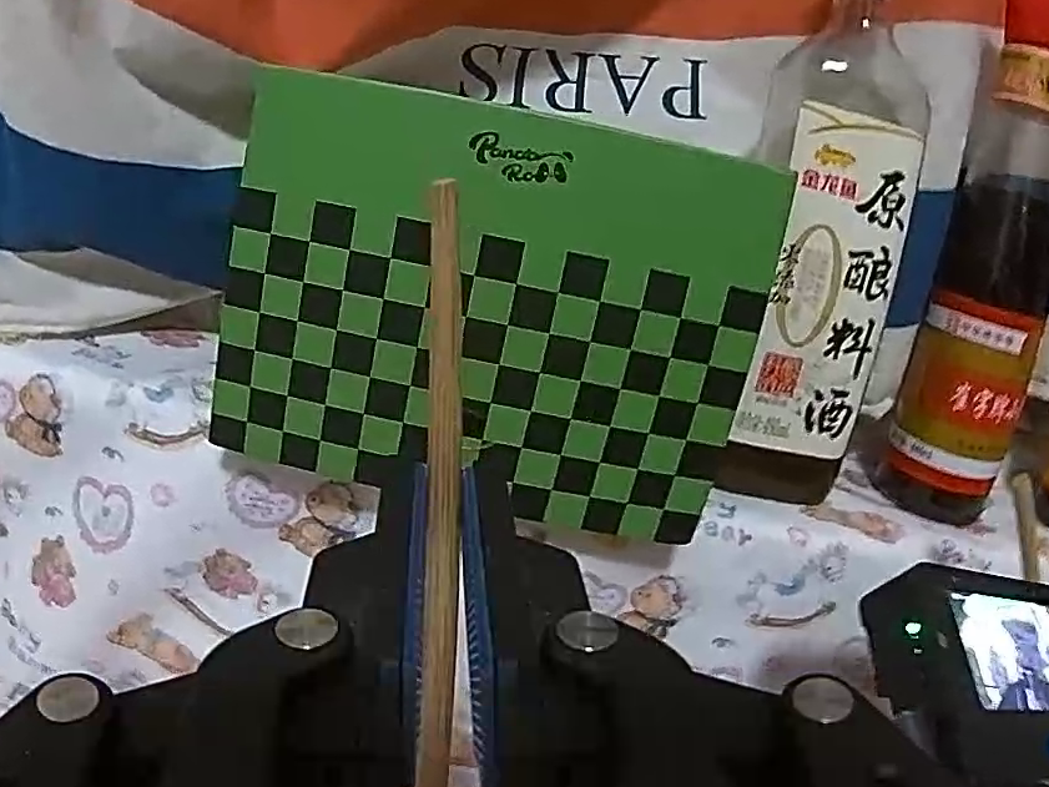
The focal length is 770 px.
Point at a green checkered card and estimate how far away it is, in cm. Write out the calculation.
Pixel: (563, 250)
Edge pixels: (231, 250), (748, 364)
Span in pixels = √((748 − 231)² + (364 − 250)²) = 529 px
True span ≈ 17.3 cm
Depth = focal length × true span / span in pixels = 770 × 17.3 / 529 = 25.2 cm
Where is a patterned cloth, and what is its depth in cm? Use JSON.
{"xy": [39, 497], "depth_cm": 29.9}
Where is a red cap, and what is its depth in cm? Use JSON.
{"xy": [1038, 13], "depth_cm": 25.6}
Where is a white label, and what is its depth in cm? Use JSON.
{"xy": [828, 250], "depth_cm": 27.4}
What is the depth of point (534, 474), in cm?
24.8
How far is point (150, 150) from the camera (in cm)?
31.0
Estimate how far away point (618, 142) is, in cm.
22.4
